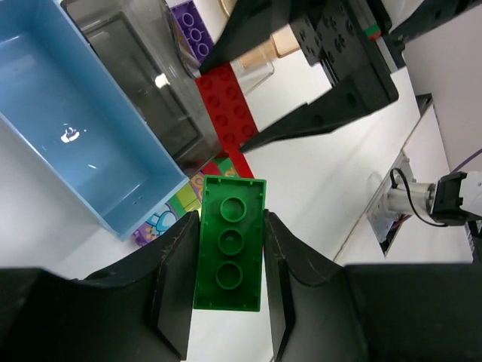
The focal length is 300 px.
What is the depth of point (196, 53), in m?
0.315
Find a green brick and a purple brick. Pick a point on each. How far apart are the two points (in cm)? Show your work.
Green brick: pixel (228, 282), depth ≈ 13.6 cm
Purple brick: pixel (186, 14), depth ≈ 30.5 cm
Difference across the image ≈ 22.6 cm
Depth difference = 30.5 − 13.6 = 16.9 cm
Total distance = √(difference across the image² + depth difference²) = √(22.6² + 16.9²) = 28.2 cm
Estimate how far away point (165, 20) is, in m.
0.304
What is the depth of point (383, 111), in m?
0.609
